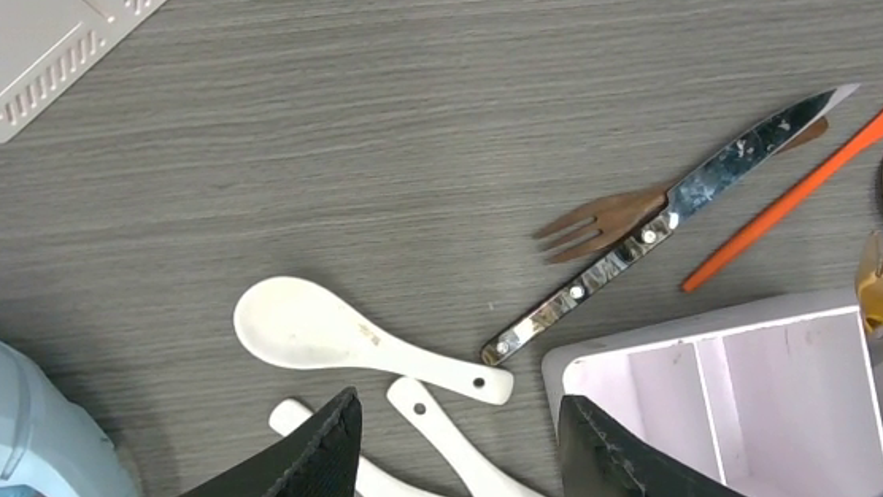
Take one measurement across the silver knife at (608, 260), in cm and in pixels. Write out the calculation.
True span ≈ 22.1 cm
Opposite edges: (482, 360), (823, 92)
Span in the image = √((823 − 482)² + (360 − 92)²) = 434 px
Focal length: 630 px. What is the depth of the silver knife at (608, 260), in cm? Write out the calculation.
Distance from the camera = focal length × true span ÷ span in the image = 630 × 22.1 ÷ 434 = 32.1 cm
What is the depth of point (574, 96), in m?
0.317
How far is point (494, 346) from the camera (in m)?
0.311
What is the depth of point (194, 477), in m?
0.313
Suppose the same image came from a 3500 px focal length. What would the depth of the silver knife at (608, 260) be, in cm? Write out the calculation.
Distance from the camera = focal length × true span ÷ span in the image = 3500 × 22.1 ÷ 434 = 178.2 cm
